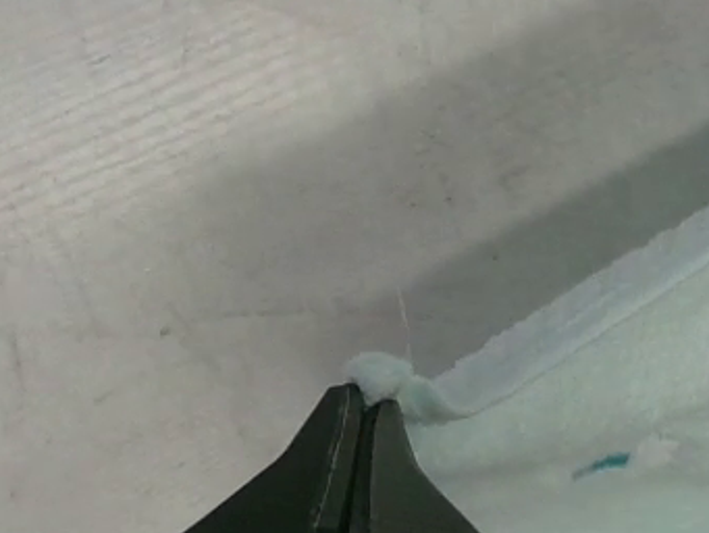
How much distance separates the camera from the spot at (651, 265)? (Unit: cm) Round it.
Approximately 27 centimetres.
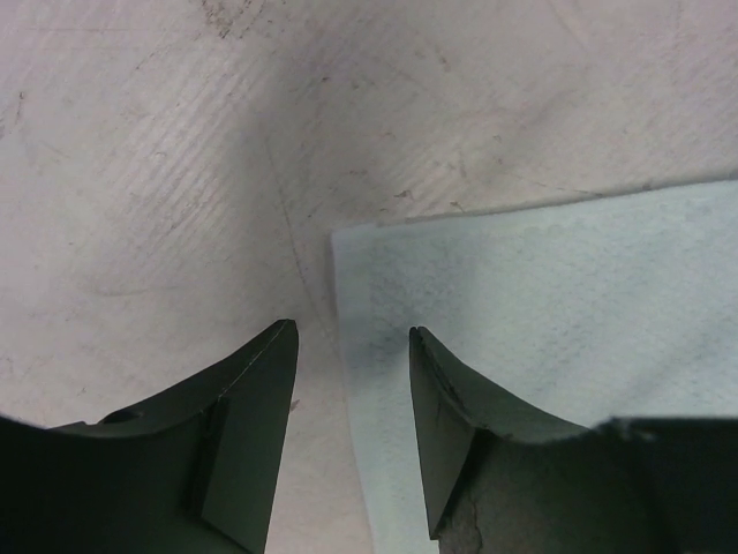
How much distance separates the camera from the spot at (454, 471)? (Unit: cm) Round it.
Approximately 7 centimetres.
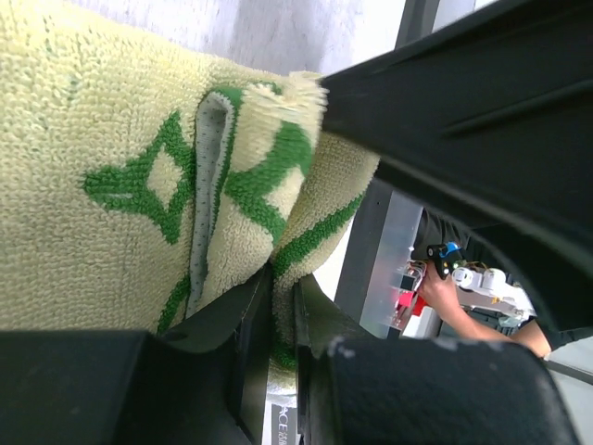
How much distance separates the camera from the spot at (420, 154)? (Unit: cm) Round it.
Approximately 9 centimetres.
